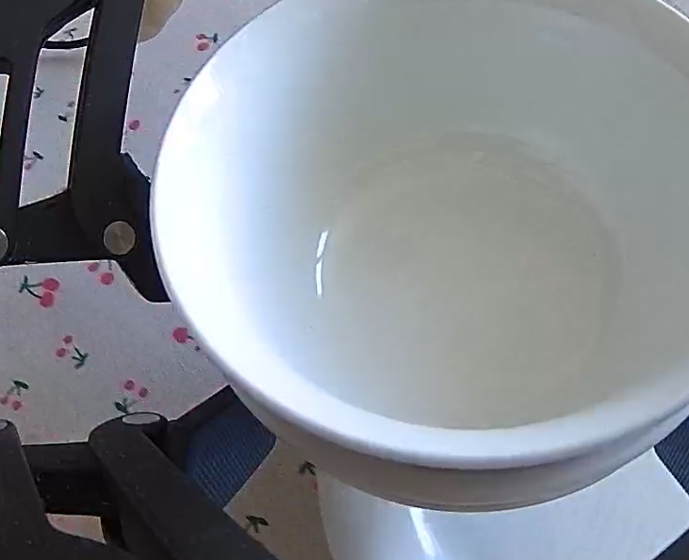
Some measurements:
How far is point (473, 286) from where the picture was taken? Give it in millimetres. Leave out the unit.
140
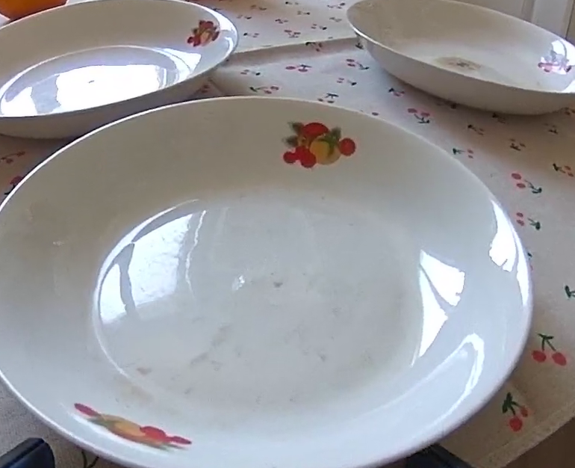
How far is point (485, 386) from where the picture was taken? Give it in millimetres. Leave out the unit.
132
